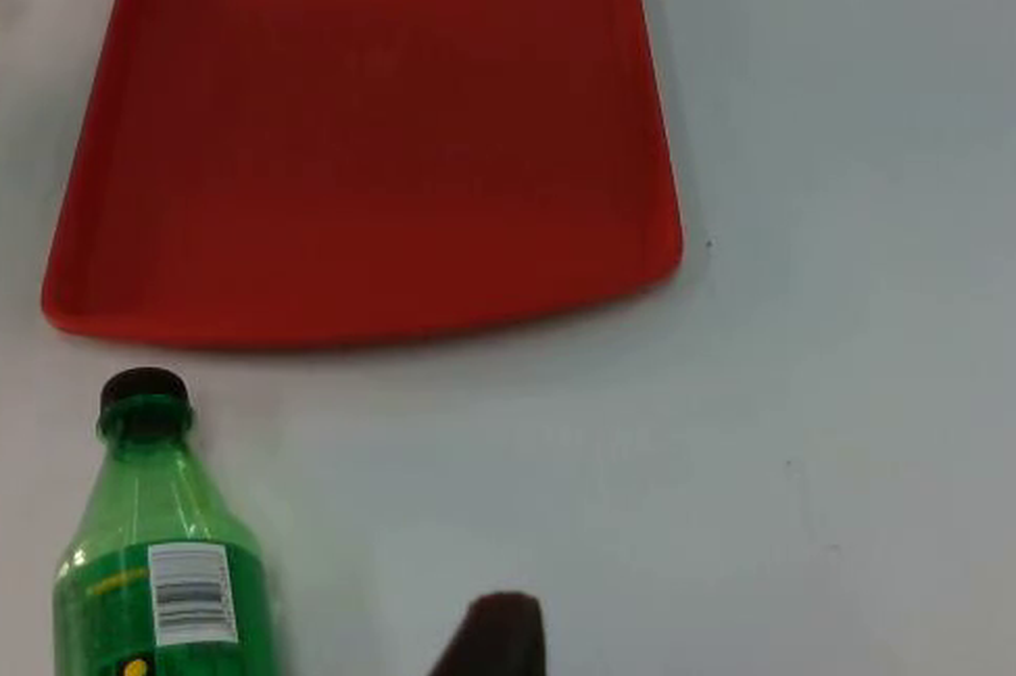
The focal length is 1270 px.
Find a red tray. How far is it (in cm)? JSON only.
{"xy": [374, 122], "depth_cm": 58.8}
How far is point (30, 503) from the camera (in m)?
0.46
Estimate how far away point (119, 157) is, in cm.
57.7
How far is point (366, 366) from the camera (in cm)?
49.6
